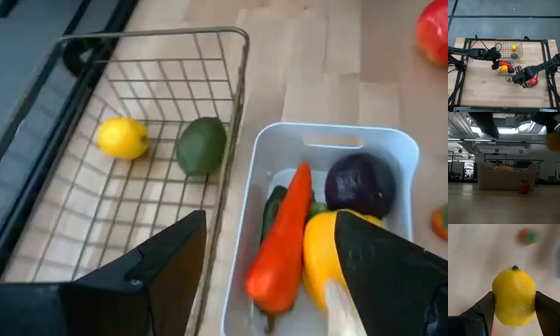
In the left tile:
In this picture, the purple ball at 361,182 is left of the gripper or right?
right
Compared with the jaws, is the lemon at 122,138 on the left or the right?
left
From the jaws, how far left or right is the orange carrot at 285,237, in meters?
right 0.022
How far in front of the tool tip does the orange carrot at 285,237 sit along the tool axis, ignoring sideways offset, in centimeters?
11.6
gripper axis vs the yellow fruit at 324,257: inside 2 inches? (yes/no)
no
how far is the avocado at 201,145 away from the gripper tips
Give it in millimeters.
223
